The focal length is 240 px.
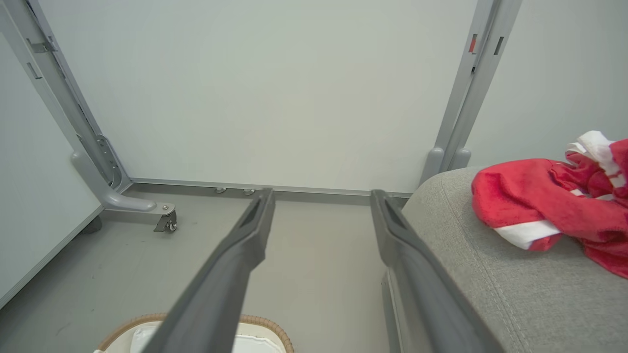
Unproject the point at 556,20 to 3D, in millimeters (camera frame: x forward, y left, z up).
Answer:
(433, -464, 295)

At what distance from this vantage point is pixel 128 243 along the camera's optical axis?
63.8 centimetres

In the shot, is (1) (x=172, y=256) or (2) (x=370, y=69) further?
(1) (x=172, y=256)

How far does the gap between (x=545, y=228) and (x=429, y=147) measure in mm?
435

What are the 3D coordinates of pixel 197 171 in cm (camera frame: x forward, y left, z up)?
(71.3, 34.4, 1.1)

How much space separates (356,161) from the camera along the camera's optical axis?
25.60 inches

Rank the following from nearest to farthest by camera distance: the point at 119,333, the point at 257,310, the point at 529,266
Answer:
the point at 529,266, the point at 119,333, the point at 257,310

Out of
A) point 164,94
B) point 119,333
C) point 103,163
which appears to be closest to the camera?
point 119,333

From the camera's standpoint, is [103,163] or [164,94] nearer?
[164,94]

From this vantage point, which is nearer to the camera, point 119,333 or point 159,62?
point 119,333

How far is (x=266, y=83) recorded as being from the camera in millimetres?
549

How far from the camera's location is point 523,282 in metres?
0.210

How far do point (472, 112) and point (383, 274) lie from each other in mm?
430

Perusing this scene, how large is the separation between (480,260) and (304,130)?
0.460 meters

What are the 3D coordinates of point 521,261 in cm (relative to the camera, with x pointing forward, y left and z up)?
(22.3, -19.7, -8.2)

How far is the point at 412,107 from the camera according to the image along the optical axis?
0.556 meters

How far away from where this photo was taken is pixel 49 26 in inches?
19.76

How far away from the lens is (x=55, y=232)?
52.6 cm

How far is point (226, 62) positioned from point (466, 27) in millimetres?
495

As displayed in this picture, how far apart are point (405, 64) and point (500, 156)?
350 mm

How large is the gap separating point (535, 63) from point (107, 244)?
43.66 inches

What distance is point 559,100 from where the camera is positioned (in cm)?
51.3

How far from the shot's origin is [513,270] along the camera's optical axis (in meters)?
0.221
